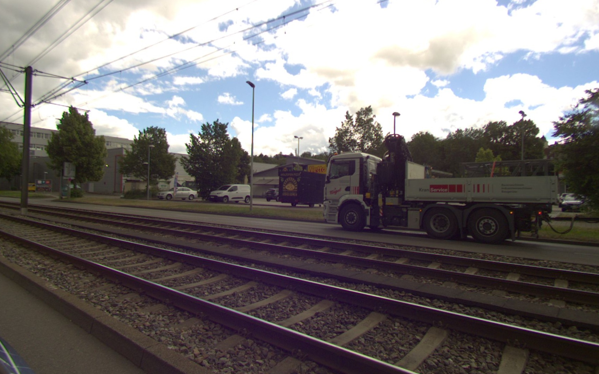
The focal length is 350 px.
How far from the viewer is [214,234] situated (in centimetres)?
1126

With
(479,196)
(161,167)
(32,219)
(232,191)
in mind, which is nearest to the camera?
(479,196)

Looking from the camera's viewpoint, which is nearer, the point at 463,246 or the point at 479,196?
the point at 463,246

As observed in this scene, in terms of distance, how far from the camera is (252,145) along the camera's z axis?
22.5m

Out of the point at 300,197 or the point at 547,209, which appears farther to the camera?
the point at 300,197

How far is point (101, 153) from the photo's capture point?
45.5 metres

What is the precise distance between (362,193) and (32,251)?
1015 centimetres

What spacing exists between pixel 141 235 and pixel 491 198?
1031 centimetres

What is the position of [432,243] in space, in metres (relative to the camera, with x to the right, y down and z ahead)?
(3.81, 1.59, 10.31)

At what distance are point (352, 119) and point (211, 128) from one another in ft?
53.4

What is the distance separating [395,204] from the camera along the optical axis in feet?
42.2

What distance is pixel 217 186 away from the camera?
34457mm

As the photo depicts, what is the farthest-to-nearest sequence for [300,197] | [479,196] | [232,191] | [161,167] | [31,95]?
[161,167]
[232,191]
[300,197]
[31,95]
[479,196]

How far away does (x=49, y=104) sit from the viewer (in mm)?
18330

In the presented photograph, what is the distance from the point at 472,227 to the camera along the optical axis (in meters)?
11.2

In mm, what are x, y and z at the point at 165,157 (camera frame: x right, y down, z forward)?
(-16543, -3510, 42516)

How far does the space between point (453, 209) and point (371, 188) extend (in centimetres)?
289

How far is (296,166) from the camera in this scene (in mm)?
59247

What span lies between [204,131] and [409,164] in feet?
86.8

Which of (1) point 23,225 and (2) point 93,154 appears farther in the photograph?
(2) point 93,154

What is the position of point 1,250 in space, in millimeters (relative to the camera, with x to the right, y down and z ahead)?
(-6336, 1318, 7186)

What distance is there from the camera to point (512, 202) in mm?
10343

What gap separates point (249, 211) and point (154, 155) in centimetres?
2464
